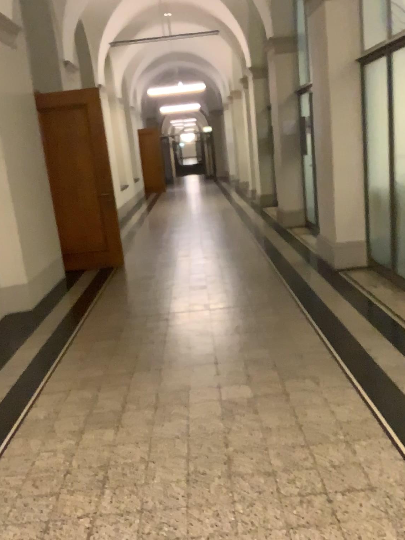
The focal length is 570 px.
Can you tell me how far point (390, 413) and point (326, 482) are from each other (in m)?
0.74

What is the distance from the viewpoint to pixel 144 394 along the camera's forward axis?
143 inches

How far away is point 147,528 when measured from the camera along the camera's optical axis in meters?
2.32

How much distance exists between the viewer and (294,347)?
423 cm

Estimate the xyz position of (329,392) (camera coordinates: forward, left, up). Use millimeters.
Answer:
(3418, -757, -734)

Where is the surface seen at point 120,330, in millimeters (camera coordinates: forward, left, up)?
(4926, 706, -526)

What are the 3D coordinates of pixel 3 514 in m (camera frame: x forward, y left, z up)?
(2.51, 0.88, -1.09)

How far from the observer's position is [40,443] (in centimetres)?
313

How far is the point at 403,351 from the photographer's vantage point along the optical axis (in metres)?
3.86

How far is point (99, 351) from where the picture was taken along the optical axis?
4.47 metres

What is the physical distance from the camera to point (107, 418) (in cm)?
334

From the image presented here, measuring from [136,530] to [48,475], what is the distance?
2.27 ft

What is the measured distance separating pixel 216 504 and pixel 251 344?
1.99 m

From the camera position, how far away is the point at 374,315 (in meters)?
4.69

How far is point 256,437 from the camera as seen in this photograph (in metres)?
2.96
